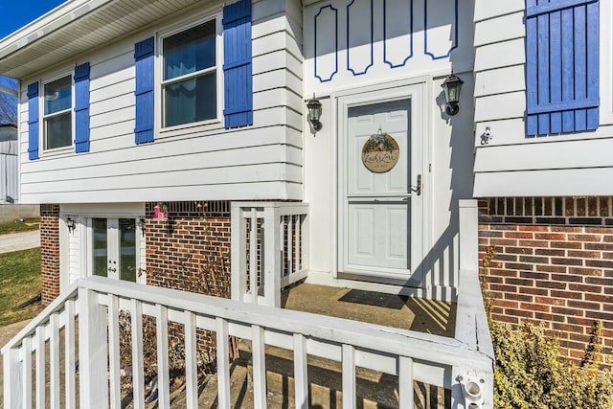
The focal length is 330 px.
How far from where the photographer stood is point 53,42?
192 inches

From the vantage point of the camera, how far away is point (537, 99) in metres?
2.32

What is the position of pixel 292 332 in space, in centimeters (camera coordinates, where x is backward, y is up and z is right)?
(-127, -50, -5)

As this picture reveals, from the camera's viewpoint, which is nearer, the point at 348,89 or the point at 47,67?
the point at 348,89

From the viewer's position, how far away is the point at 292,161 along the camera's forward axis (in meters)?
3.55

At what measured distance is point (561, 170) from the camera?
2.25m

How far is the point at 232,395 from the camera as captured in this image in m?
2.37

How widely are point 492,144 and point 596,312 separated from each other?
1332 mm

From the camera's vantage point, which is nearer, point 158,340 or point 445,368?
point 445,368

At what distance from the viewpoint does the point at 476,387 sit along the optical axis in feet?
3.01

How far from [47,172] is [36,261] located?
5184 millimetres

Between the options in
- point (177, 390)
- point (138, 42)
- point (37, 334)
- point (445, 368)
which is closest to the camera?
point (445, 368)

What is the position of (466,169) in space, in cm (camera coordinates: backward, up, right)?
(-297, 32, 145)

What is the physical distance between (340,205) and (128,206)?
3.47 metres

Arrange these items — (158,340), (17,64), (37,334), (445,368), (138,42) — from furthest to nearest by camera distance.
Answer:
1. (17,64)
2. (138,42)
3. (37,334)
4. (158,340)
5. (445,368)

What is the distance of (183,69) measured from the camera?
423 cm

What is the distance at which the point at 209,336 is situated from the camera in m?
3.71

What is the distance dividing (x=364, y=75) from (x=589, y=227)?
7.71 feet

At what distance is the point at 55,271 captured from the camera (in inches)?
238

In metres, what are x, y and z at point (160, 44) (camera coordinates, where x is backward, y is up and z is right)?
(-4.38, 2.13, -1.95)

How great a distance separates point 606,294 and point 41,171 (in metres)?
7.75

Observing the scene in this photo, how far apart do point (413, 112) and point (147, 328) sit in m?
3.88

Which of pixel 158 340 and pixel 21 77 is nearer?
pixel 158 340
